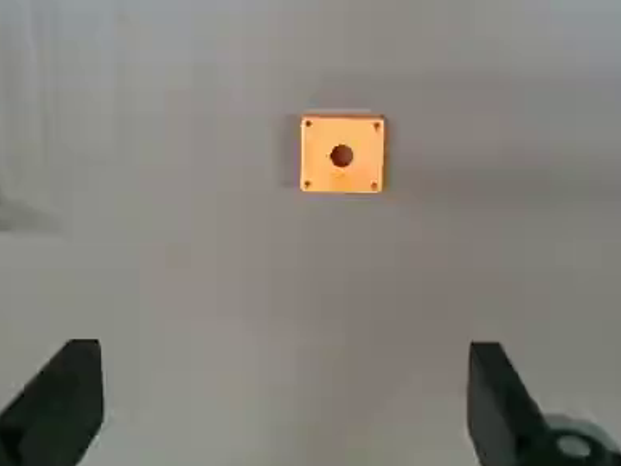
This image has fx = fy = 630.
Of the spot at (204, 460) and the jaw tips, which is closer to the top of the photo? The jaw tips
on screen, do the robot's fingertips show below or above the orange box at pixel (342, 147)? Below
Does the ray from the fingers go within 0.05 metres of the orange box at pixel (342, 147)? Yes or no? Yes
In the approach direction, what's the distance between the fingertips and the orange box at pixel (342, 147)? Roughly 44 centimetres
